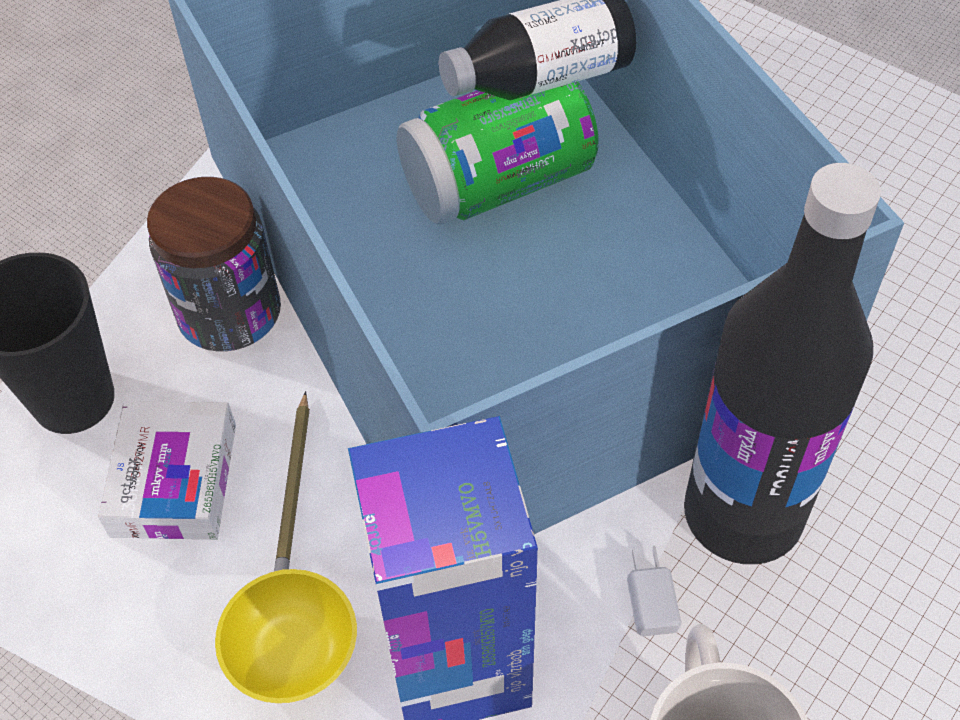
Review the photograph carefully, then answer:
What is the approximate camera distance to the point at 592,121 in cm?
91.4

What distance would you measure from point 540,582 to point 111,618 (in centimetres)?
26.1

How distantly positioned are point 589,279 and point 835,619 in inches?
11.44

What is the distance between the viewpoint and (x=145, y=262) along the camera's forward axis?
93.8cm

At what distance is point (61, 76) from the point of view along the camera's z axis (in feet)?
6.605

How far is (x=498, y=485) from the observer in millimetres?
591

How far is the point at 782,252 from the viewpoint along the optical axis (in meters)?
0.852

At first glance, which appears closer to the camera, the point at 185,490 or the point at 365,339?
the point at 365,339

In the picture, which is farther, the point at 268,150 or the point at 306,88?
the point at 306,88

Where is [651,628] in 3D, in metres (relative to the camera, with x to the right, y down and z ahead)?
(0.101, 0.158, 0.757)

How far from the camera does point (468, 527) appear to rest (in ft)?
1.899

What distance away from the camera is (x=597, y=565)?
79.5 centimetres

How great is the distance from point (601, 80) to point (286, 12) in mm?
250

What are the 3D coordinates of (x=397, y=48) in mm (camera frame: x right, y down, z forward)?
(-64, -240, 994)

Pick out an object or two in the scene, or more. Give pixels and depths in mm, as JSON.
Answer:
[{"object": "jar", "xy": [214, 263], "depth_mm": 813}]

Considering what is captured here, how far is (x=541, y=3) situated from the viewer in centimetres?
103.0

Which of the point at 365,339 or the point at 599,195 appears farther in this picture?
the point at 599,195

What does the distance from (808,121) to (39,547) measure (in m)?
0.541
